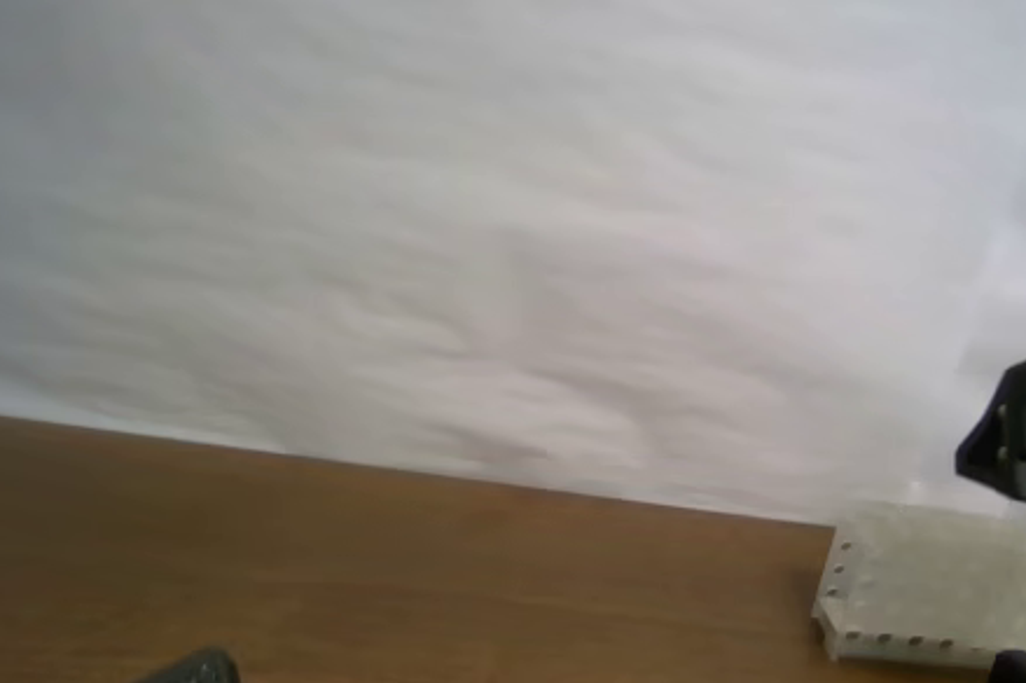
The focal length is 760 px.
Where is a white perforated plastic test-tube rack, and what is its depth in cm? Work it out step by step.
Position in the image: (952, 588)
Edge pixels: (971, 515), (971, 665)
Size in pixels = 665 - 515 = 150 px
True size: about 10.3 cm
Depth = focal length * true size / size in pixels = 760 * 10.3 / 150 = 52.2 cm
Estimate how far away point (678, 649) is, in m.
0.493
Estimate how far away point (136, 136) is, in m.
0.563
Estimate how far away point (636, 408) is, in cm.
64.4
